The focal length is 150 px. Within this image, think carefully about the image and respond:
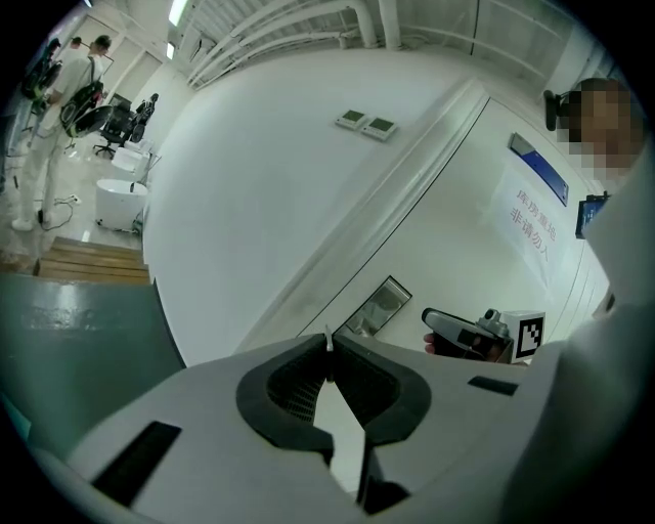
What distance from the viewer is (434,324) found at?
18.4cm

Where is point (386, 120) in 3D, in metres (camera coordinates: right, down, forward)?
(0.186, -0.442, 0.371)

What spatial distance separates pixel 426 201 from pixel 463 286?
0.728ft

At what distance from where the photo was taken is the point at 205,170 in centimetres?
70.7

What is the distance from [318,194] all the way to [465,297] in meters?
0.459

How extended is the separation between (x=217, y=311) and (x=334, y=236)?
0.537 m

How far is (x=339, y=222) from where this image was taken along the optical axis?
14.46 inches

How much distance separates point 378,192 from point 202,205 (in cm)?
83.9

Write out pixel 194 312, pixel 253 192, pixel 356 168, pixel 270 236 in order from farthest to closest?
pixel 194 312 → pixel 253 192 → pixel 270 236 → pixel 356 168

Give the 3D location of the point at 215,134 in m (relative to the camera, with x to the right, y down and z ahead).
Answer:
(-0.788, -0.886, 0.764)

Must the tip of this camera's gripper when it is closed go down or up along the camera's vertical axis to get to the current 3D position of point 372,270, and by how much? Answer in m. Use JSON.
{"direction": "up", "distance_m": 0.028}

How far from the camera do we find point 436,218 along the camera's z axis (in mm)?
321

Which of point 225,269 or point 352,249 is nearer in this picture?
point 352,249

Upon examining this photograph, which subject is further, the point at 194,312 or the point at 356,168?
the point at 194,312

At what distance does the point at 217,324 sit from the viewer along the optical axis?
51.0cm

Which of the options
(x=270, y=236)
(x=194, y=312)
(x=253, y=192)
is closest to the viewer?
(x=270, y=236)

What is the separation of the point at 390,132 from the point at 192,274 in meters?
0.980

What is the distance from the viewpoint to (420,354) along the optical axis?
64mm

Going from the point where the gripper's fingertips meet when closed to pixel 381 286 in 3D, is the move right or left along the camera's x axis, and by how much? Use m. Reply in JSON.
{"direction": "right", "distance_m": 0.115}

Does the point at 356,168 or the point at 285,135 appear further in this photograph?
the point at 285,135

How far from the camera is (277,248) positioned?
0.445 m

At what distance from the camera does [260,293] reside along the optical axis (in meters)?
0.443

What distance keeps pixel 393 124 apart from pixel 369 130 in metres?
0.078

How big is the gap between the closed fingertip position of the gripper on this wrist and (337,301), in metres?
0.273

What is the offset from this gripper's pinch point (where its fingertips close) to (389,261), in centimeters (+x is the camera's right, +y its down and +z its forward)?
(13.8, -5.0, 24.0)

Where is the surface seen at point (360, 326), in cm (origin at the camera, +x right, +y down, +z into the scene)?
(7.8, 15.7, 34.0)

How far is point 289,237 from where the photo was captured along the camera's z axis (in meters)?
0.436
